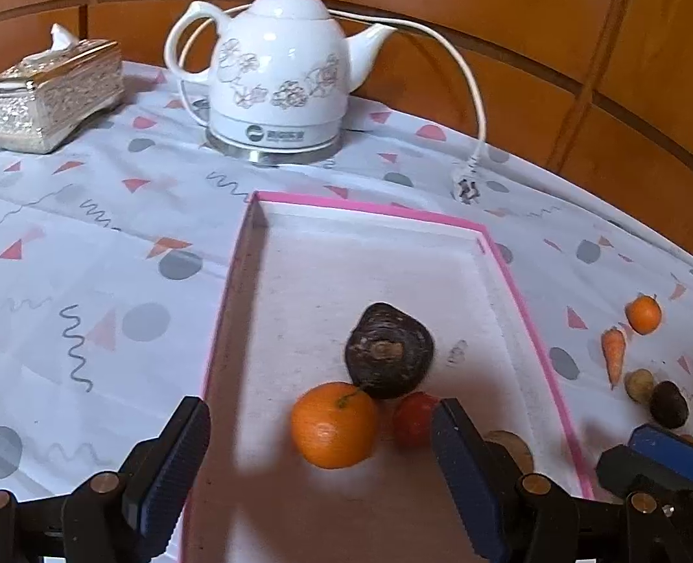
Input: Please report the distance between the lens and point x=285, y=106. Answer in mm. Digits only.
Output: 345
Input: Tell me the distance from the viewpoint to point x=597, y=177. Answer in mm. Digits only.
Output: 470
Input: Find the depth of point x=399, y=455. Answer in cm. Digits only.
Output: 19
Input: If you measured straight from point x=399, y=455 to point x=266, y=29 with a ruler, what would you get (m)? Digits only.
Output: 0.36
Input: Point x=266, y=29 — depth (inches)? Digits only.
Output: 12
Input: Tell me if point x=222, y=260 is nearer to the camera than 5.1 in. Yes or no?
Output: No
